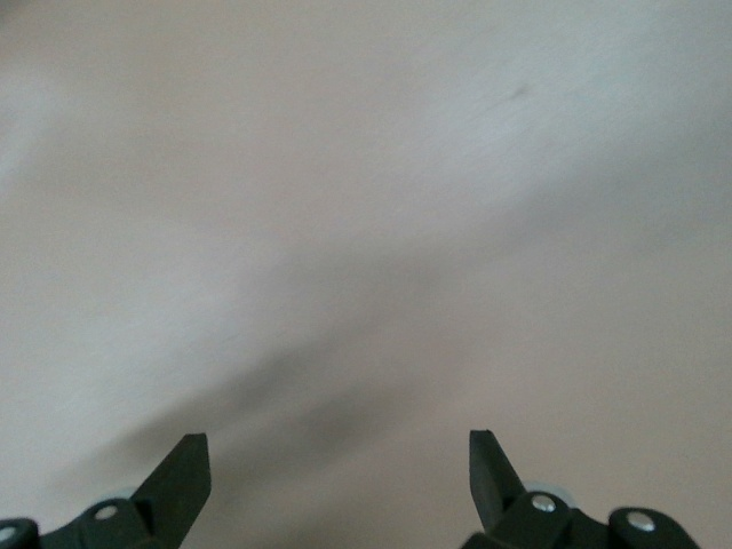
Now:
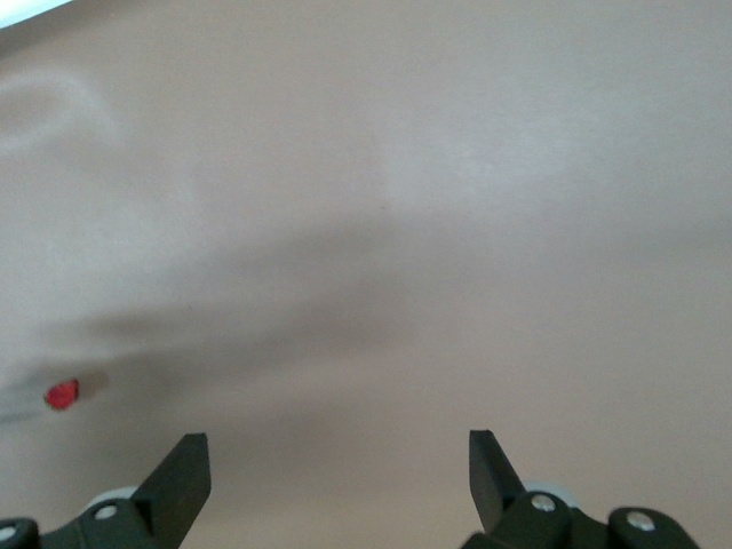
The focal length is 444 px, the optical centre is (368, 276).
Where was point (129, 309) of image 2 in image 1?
[201, 371]
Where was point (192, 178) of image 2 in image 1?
[234, 158]
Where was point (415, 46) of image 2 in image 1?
out of view
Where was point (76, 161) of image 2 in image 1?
[73, 193]
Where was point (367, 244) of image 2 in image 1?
[512, 162]
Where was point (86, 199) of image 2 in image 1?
[101, 240]
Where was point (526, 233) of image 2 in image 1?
out of view
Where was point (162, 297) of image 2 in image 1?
[241, 340]
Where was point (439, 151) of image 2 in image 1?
out of view
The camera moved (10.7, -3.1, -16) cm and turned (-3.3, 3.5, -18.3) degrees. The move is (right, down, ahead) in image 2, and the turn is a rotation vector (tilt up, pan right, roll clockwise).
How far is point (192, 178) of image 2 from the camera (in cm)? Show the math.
Match in image 1: (234, 158)
Lens distortion: small
Without the rotation = (234, 158) rotated by (3.3, -3.5, 18.3) degrees = (251, 86)
Disparity in y = 86 - 178 = -92 px
Pixels from centre = 86 - 276 = -190 px
Depth = (focal length * move down - pixels from centre * move ahead) / disparity = (444 * (-3.1) - (-190) * (-16)) / (-92) = (-1376.4 - 3040) / (-92) = -4416.4 / (-92) = 48.0 cm
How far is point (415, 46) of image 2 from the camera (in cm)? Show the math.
Match in image 1: out of view, so can't triangulate
Depth by eye: about 43.2 cm
